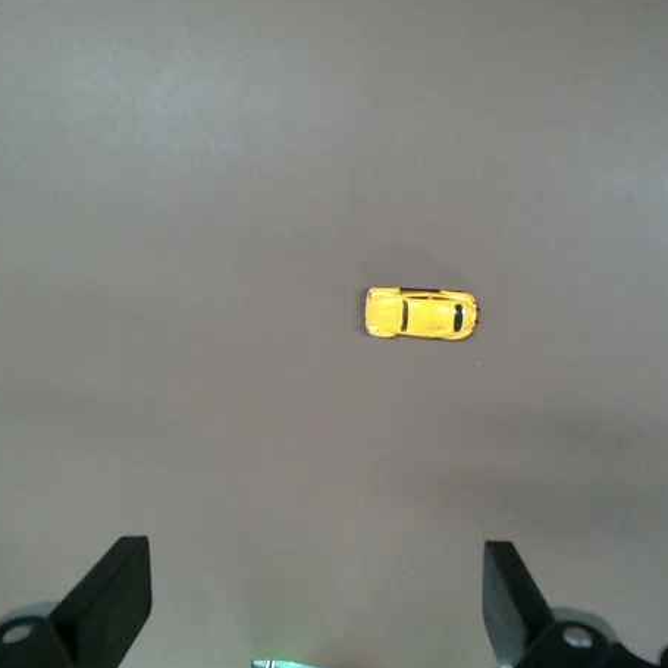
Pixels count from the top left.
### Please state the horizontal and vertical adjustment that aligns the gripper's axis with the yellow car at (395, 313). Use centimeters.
4.9 cm to the right / 4.7 cm up.

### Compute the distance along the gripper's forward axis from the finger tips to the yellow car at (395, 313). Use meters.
0.375 m.

